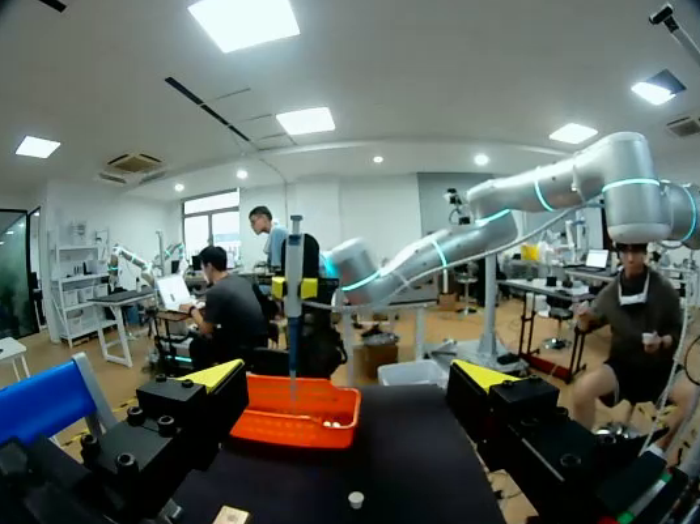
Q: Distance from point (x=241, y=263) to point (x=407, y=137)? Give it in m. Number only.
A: 4.07
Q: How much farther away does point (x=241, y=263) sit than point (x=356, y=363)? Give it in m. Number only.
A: 3.09
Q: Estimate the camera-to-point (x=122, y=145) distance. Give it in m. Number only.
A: 2.34
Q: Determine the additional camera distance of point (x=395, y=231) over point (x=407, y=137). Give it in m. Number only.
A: 1.75
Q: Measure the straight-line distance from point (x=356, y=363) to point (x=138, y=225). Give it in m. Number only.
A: 5.01
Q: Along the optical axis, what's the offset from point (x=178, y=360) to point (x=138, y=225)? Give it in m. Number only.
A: 2.18
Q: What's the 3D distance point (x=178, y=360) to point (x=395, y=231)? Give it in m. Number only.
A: 4.34
